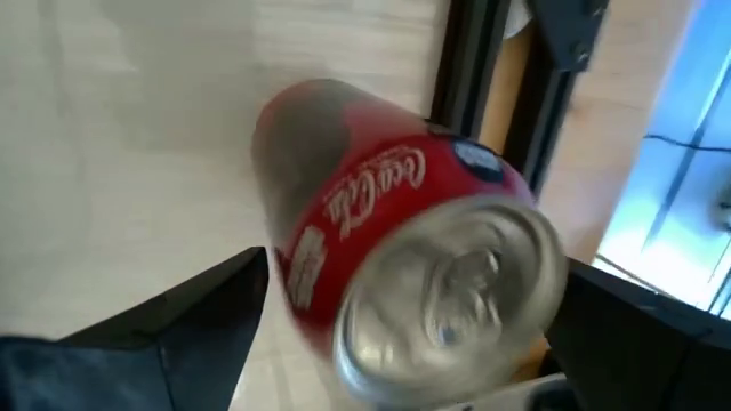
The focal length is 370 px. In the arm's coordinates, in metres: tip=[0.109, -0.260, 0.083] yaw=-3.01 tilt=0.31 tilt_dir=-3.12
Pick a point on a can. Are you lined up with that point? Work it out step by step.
Can: at (419, 255)
Spot straight below the gripper: (399, 267)
Error right in the picture ≈ -0.010 m (measured parallel to the ground, though from here the point appears right of the landing spot)
Error up in the picture ≈ 0.024 m
Picture right, in the arm's axes = (cos(yaw), sin(yaw)) = (cos(-3.01), sin(-3.01)) = (-0.991, -0.131)
Picture up, in the arm's axes = (-sin(yaw), cos(yaw)) = (0.131, -0.991)
Move = error right × picture right + error up × picture up = -0.010 × (-0.991, -0.131) + 0.024 × (0.131, -0.991) = (0.013, -0.022) m
New position = tip + move = (0.109, -0.260) + (0.013, -0.022) = (0.122, -0.282) m
Distance to move = √(0.013² + (-0.022)²) = 0.026 m
Lined up (within 0.02 m)? 0.026 ≥ 0.02, so no
